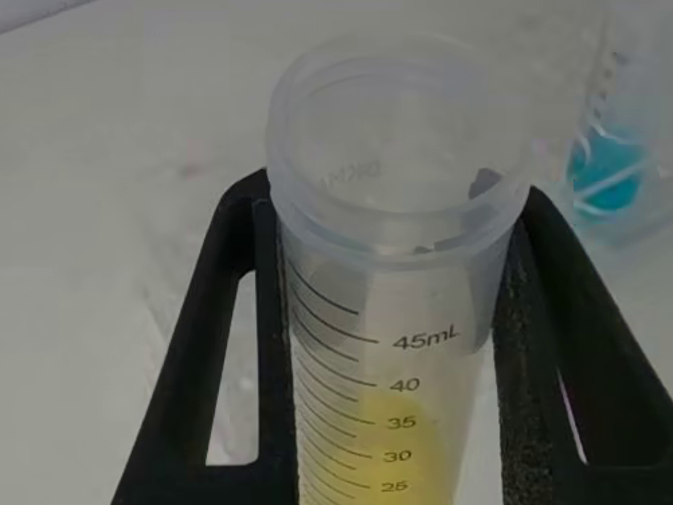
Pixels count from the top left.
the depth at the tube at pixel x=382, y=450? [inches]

That's 5.0 in.

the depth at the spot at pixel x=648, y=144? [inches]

That's 12.5 in.

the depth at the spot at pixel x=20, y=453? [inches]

That's 12.3 in.

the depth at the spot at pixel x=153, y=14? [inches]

That's 17.2 in.

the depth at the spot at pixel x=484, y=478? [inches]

That's 12.4 in.

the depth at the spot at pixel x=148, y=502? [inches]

That's 3.0 in.

